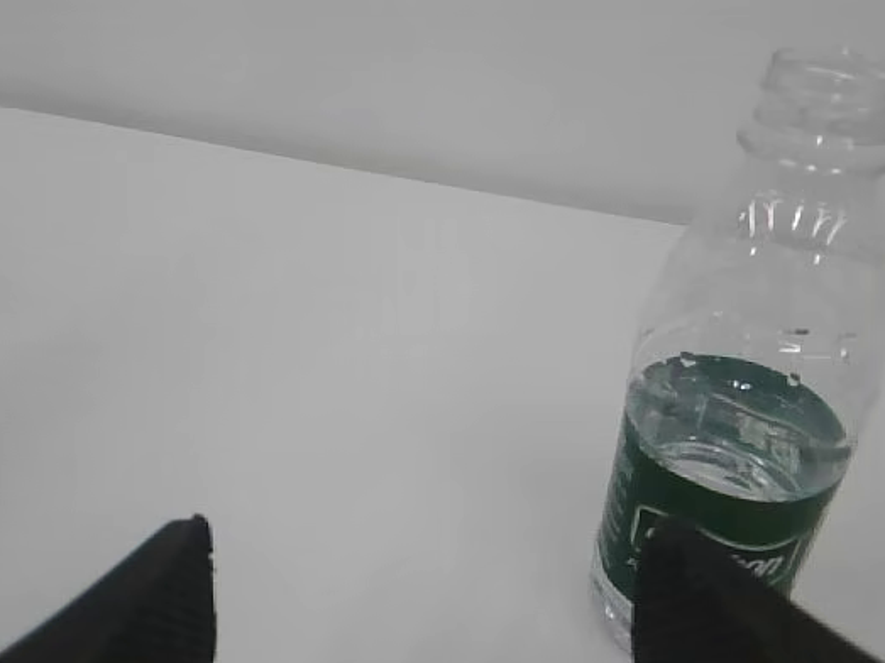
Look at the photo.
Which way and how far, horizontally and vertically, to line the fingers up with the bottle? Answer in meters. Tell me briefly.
Approximately 0.081 metres to the right and 0.002 metres up.
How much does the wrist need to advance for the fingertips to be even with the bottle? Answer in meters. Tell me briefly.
0.077 metres in the pointing direction.
